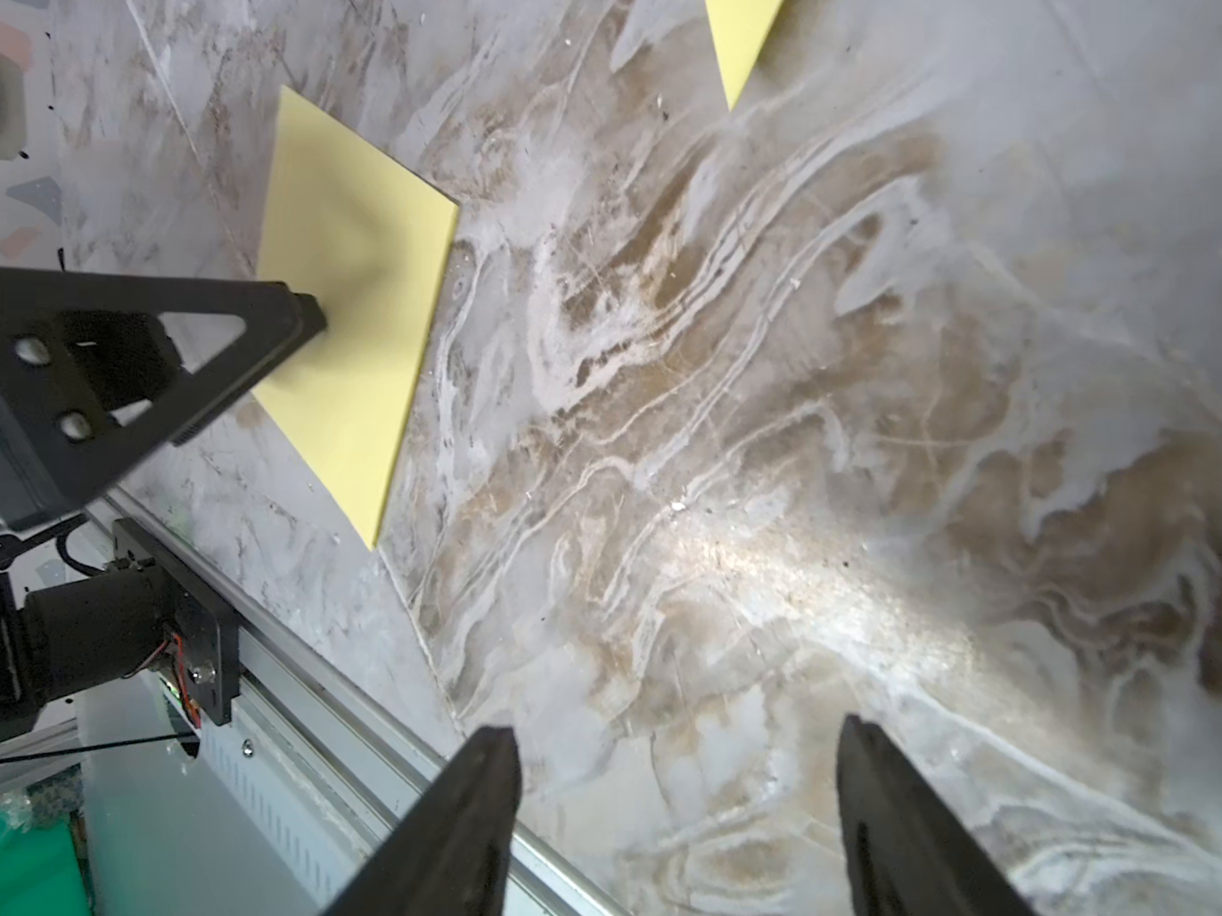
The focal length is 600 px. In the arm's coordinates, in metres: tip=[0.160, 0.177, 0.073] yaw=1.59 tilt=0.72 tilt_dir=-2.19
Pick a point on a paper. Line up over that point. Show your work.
Paper: at (356, 222)
Spot straight below the gripper: (831, 625)
Offset right in the picture ≈ -0.204 m
Offset up in the picture ≈ 0.115 m
Picture right, in the arm's axes = (cos(yaw), sin(yaw)) = (cos(1.59), sin(1.59)) = (-0.019, 1.000)
Picture up, in the arm's axes = (-sin(yaw), cos(yaw)) = (-1.000, -0.019)
Move = offset right · picture right + offset up · picture up = -0.204 · (-0.019, 1.000) + 0.115 · (-1.000, -0.019) = (-0.111, -0.206) m
Target = tip + move = (0.160, 0.177) + (-0.111, -0.206) = (0.049, -0.029) m
Length of the move = √((-0.111)² + (-0.206)²) = 0.234 m
Lined up to begin with (within 0.02 m)? 0.234 ≥ 0.02, so no
